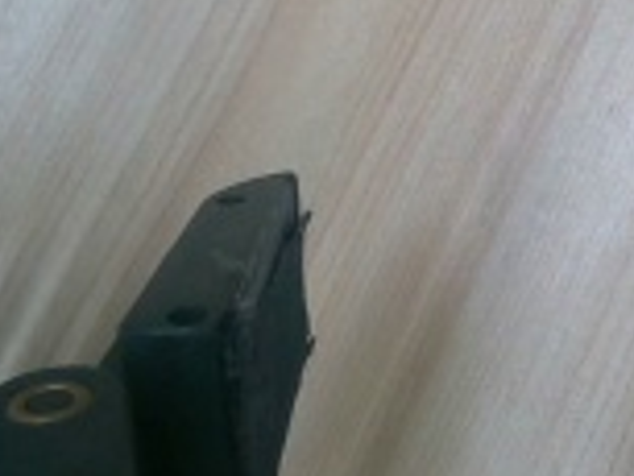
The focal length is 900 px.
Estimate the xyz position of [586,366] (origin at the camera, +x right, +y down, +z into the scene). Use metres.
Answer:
(0.050, 0.024, 0.162)

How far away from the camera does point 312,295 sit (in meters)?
0.162

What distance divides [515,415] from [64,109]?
9.6cm

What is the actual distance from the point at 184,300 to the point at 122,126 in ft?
0.281

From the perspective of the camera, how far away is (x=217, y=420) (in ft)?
0.262

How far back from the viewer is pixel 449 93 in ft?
0.537

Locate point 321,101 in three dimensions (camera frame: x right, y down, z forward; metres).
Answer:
(0.001, -0.024, 0.163)

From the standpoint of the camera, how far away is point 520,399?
0.161m

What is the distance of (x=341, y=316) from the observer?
162 millimetres

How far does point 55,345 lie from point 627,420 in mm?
103

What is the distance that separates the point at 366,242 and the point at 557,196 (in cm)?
3.6

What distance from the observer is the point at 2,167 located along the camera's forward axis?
0.532ft

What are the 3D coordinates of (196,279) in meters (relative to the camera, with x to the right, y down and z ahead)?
(-0.011, 0.004, 0.088)

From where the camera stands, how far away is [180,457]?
81mm

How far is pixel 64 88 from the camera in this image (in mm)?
163

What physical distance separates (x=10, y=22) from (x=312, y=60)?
52mm

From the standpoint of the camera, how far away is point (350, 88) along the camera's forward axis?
163 millimetres

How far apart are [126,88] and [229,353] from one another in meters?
0.094
